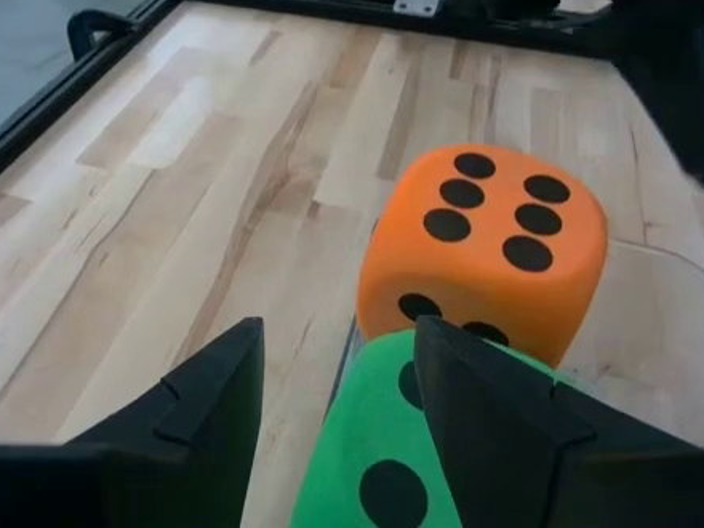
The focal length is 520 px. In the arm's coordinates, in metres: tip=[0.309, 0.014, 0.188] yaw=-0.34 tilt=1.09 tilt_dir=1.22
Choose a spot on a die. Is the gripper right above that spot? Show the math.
Die: at (488, 242)
Going straight down, the gripper lands at: (332, 423)
Offset right in the image: about 0.057 m
Offset up in the image: about 0.064 m
Image right, in the arm's axes = (cos(yaw), sin(yaw)) = (cos(-0.34), sin(-0.34)) = (0.943, -0.333)
Image up, in the arm's axes = (-sin(yaw), cos(yaw)) = (0.333, 0.943)
Move = offset right * image right + offset up * image up = 0.057 * (0.943, -0.333) + 0.064 * (0.333, 0.943) = (0.075, 0.041) m
Target = tip + move = (0.309, 0.014) + (0.075, 0.041) = (0.384, 0.055) m
Distance to move = sqrt(0.075^2 + 0.041^2) = 0.085 m
Lined up (within 0.02 m)? 0.085 >= 0.02, so no
